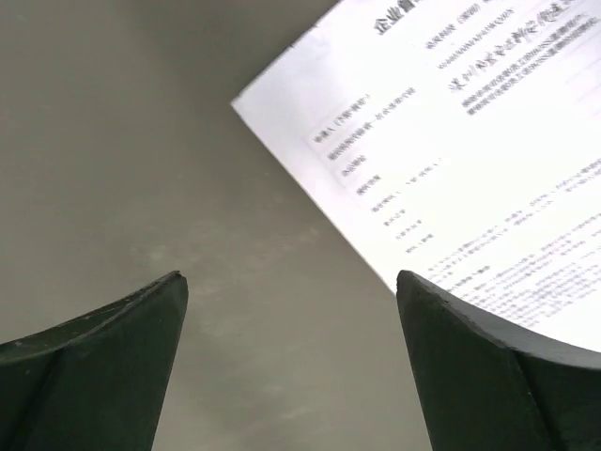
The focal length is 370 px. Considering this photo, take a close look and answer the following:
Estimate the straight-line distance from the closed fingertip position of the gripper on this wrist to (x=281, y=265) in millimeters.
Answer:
73

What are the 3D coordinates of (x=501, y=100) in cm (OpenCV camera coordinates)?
(9.9, -6.3, 18.0)

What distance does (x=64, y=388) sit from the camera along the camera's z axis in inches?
2.74

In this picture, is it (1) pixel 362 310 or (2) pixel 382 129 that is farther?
(1) pixel 362 310

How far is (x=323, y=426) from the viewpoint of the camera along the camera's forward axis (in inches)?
10.84

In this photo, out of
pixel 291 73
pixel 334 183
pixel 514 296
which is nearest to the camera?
pixel 291 73

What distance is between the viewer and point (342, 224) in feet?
0.69

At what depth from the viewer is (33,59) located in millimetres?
181

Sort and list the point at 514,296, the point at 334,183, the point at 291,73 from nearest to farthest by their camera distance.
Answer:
the point at 291,73 < the point at 334,183 < the point at 514,296

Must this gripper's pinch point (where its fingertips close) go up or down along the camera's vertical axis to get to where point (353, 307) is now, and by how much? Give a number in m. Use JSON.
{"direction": "down", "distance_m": 0.030}

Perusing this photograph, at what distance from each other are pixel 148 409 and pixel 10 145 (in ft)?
0.57

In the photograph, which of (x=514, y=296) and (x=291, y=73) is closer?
(x=291, y=73)

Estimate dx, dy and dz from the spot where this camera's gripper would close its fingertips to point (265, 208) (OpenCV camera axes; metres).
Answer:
(-0.016, -0.032, 0.058)

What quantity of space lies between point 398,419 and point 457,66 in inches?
9.43

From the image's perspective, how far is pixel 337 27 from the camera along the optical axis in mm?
170

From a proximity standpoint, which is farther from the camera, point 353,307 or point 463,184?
point 353,307

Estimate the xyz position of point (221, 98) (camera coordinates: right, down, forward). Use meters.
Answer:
(-0.040, -0.066, 0.185)

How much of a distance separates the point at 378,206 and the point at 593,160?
0.11 meters

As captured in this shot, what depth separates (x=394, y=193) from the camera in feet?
0.66

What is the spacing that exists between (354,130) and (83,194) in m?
0.16

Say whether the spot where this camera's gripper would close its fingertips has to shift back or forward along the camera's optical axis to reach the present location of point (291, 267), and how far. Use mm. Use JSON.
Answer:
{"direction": "forward", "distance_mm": 73}

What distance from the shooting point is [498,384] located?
0.248 ft

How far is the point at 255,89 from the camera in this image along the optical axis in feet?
0.60

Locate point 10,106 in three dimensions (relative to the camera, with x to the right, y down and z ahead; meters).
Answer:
(-0.151, -0.064, 0.190)

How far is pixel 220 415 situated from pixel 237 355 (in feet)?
0.20

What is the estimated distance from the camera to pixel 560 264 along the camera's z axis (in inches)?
8.45

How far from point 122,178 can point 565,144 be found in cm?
23.7
